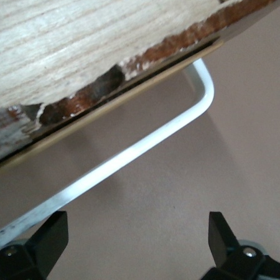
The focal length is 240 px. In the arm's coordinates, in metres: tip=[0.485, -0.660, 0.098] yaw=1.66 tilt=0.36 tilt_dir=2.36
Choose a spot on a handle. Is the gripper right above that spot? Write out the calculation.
Handle: at (139, 153)
Where the gripper would land: (117, 203)
Gap right in the picture ≈ -0.006 m, ignoring height (the point only appears right of the landing spot because of the viewpoint)
Gap up in the picture ≈ 0.046 m
Picture right, in the arm's axes = (cos(yaw), sin(yaw)) = (cos(1.66), sin(1.66)) = (-0.089, 0.996)
Picture up, in the arm's axes = (-sin(yaw), cos(yaw)) = (-0.996, -0.089)
Move = gap right · picture right + gap up · picture up = -0.006 · (-0.089, 0.996) + 0.046 · (-0.996, -0.089) = (-0.045, -0.010) m
Target = tip + move = (0.485, -0.660) + (-0.045, -0.010) = (0.440, -0.670) m
Distance to move = √((-0.045)² + (-0.010)²) = 0.046 m
Lined up (within 0.02 m)? 0.046 ≥ 0.02, so no
